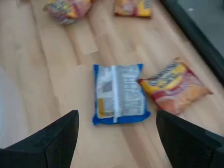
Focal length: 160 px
1. How much does the wrist need to advance for the fingertips to be even with the orange packet at pixel (175, 87)?
a. 22.3 centimetres
b. 33.3 centimetres
a. 22.3 centimetres
2. Which way is the orange packet at pixel (175, 87) from the gripper, left or right?
a. left
b. right
b. right
